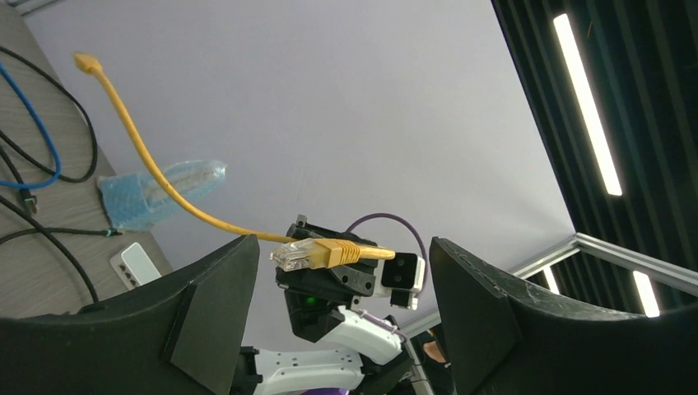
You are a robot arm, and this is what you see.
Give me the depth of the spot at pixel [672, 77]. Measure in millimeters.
Looks like 1751 mm.
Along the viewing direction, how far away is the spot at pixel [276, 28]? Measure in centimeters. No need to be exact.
Looks like 77 cm.
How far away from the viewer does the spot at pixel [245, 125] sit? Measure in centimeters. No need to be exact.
80 cm, roughly.
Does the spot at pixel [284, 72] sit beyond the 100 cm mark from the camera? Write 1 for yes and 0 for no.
0
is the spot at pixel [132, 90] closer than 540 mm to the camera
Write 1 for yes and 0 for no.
0
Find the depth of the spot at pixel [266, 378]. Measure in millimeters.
Approximately 546 mm.
